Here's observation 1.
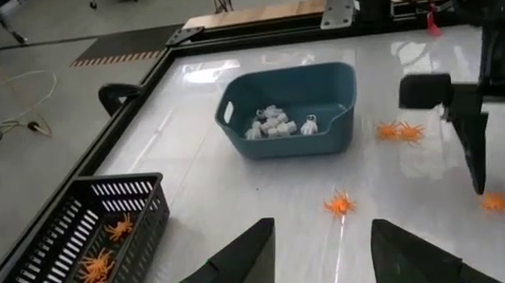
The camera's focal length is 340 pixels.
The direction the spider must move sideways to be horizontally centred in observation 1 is right.
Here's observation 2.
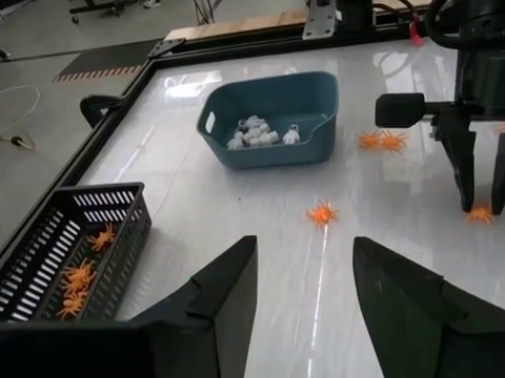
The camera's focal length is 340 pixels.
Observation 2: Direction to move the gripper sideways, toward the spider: left.
